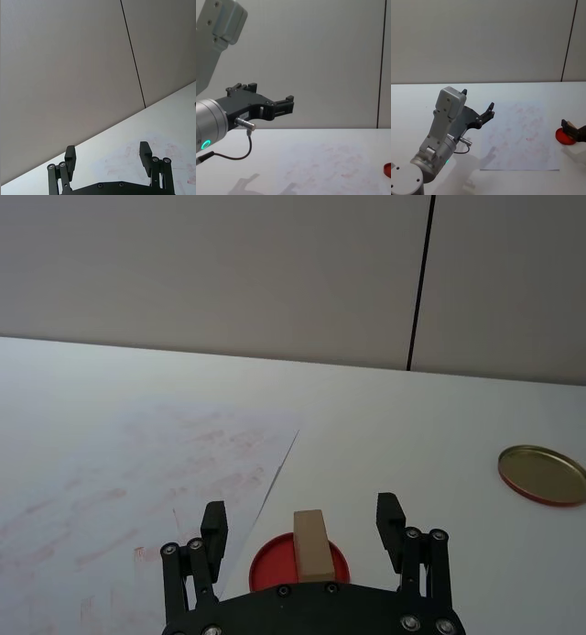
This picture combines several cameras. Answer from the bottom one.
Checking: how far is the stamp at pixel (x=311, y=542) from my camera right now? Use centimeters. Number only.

21.1

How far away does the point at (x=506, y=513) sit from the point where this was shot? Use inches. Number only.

10.7

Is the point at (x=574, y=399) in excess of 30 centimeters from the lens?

Yep.

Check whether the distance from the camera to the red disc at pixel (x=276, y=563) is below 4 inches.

Nope.

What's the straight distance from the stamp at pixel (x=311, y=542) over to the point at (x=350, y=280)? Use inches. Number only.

11.9

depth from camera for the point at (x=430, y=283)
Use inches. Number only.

15.0

